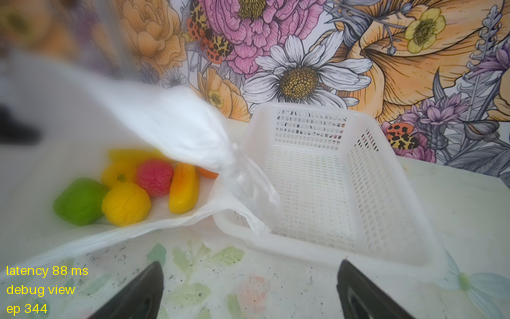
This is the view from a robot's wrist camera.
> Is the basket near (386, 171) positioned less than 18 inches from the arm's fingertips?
Yes
